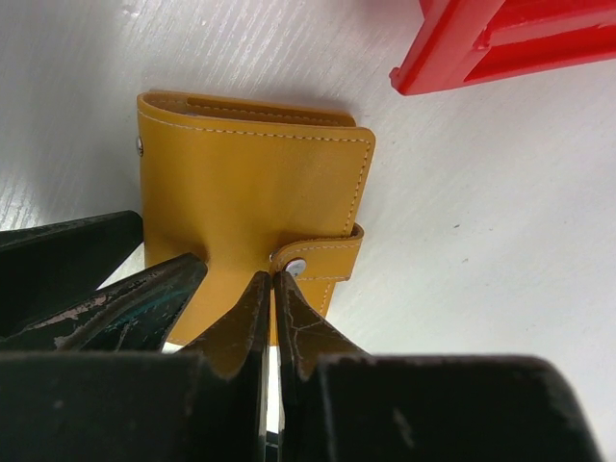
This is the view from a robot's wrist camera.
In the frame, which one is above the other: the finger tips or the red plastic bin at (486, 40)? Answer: The red plastic bin at (486, 40)
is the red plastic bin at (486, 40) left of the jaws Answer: No
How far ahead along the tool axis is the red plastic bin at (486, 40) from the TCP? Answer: Approx. 0.7cm
